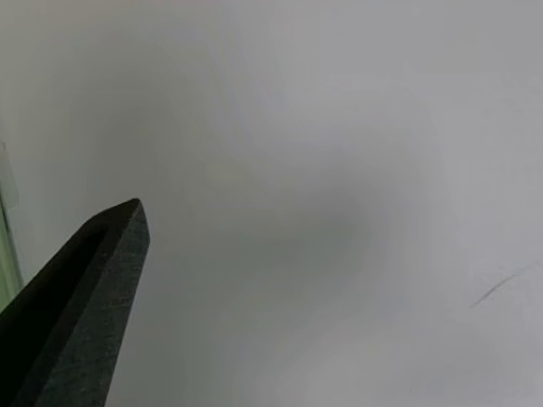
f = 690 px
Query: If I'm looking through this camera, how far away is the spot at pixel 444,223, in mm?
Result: ~295 mm.
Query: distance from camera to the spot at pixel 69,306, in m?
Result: ~0.095 m.
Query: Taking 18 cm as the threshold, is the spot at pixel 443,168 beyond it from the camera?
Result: Yes.
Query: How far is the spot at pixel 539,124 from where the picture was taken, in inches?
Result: ~11.6 in.
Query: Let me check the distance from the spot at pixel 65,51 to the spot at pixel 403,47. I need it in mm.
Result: ~153 mm.
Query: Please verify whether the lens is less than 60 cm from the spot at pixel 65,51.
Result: Yes.
